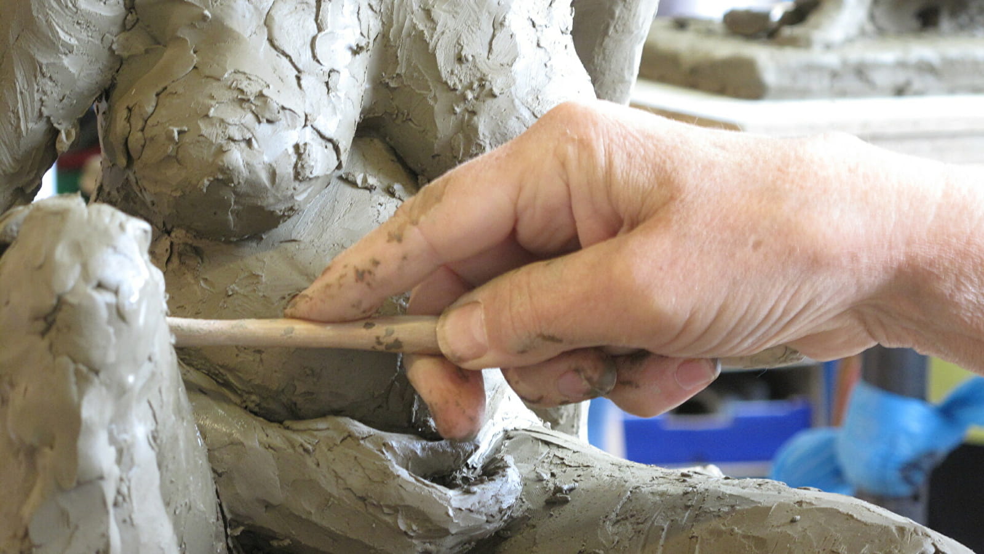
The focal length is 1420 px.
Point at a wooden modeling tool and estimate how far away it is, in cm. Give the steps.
Pixel: (369, 335)
Edges: (167, 321), (802, 355)
Size in pixels = sqrt((802 - 167)**2 + (355 - 321)**2) = 636 px
True size ~ 17.1 cm
Distance from the camera = focal length * true size / size in pixels = 1420 * 17.1 / 636 = 38.2 cm
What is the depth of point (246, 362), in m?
0.410
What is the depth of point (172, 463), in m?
0.344
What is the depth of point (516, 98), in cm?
44.2
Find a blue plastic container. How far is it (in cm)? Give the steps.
Pixel: (716, 433)
Edges: (625, 447), (810, 421)
Size in pixels = sqrt((810 - 625)**2 + (447 - 421)**2) = 187 px
True size ~ 12.9 cm
Distance from the camera = focal length * true size / size in pixels = 1420 * 12.9 / 187 = 98.0 cm
